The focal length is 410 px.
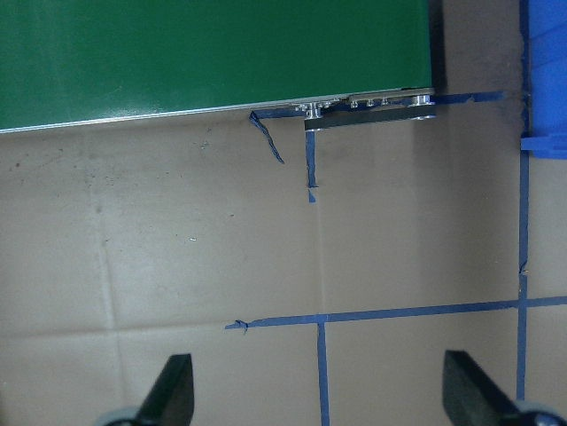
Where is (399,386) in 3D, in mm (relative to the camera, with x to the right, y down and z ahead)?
(138, 210, 499)

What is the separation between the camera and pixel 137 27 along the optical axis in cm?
37.3

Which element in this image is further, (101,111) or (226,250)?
(226,250)

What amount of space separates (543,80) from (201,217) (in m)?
0.390

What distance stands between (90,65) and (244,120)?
6.20 inches

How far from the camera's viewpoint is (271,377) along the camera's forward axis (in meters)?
0.498

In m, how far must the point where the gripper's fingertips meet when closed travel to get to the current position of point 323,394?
0.379

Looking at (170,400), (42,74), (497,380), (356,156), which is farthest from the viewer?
(497,380)

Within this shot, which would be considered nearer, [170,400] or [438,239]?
[170,400]

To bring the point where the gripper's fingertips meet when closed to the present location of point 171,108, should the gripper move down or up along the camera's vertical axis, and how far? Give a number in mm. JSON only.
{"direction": "up", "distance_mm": 154}

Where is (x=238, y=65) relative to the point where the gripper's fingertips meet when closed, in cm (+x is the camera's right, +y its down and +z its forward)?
(-5.4, -19.3, 21.6)

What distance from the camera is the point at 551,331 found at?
0.490 meters

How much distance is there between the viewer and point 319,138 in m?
0.456

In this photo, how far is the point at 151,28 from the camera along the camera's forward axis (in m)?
0.373

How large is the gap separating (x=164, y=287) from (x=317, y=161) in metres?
0.229

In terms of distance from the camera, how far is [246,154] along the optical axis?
1.505 feet

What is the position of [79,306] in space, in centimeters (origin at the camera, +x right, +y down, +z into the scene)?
(-24.3, 11.0, 48.5)

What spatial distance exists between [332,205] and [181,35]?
0.232 meters

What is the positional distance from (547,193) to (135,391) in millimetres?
538

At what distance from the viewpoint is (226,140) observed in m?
0.456

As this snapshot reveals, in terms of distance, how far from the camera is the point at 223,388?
1.640ft

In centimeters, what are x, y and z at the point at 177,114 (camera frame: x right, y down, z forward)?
(-10.1, -9.3, 38.6)

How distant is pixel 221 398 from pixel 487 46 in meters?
0.504

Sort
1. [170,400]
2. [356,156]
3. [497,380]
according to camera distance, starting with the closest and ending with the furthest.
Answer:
[170,400]
[356,156]
[497,380]

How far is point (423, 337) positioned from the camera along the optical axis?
1.608ft

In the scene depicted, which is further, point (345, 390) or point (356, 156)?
point (345, 390)

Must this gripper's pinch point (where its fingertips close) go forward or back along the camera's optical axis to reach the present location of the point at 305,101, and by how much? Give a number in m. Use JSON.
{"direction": "forward", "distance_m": 0.222}
